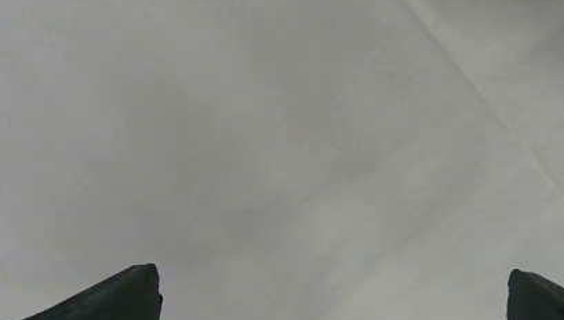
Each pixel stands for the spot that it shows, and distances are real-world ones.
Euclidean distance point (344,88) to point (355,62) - 1.3 cm.
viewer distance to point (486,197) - 28.5 cm.
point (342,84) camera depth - 29.2 cm.
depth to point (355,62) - 29.0 cm.
